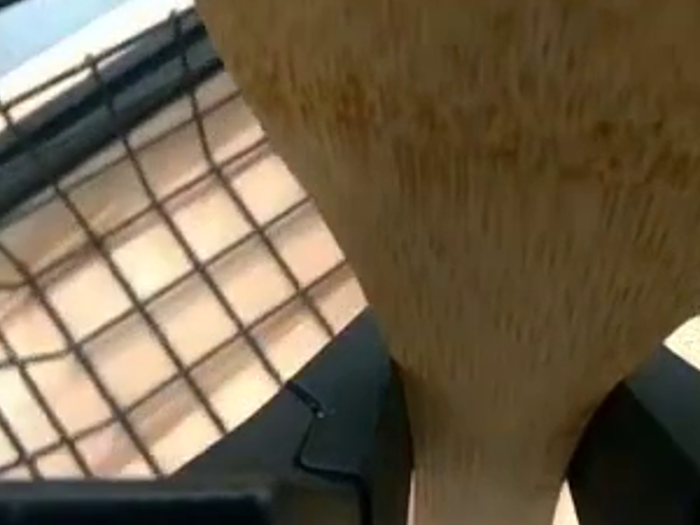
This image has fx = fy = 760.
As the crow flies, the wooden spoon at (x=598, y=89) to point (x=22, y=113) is 258 millimeters.
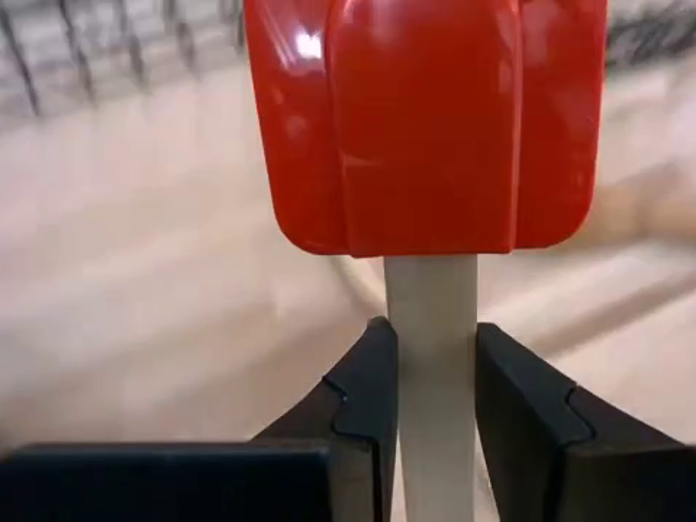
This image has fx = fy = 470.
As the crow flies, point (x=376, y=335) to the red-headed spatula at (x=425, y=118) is 43 millimeters.
